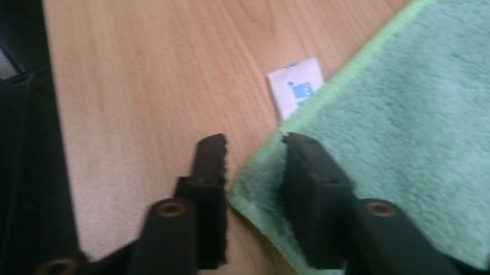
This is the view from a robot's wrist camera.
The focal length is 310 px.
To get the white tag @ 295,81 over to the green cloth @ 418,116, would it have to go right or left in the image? right
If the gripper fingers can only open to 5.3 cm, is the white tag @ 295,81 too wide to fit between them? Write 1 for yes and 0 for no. 0
